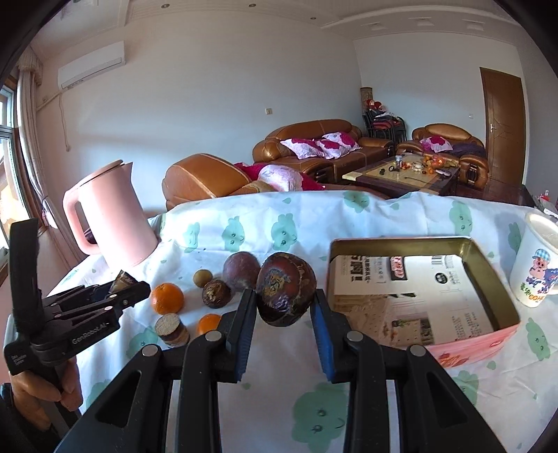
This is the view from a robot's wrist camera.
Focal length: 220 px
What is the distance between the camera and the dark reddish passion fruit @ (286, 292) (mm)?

About 103 mm

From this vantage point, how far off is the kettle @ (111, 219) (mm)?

About 324 mm

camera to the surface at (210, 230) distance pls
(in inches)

About 14.9 in

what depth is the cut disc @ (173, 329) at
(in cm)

About 19.1 cm

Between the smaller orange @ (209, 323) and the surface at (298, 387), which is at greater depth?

The smaller orange @ (209, 323)

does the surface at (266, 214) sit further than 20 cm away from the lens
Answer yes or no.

Yes

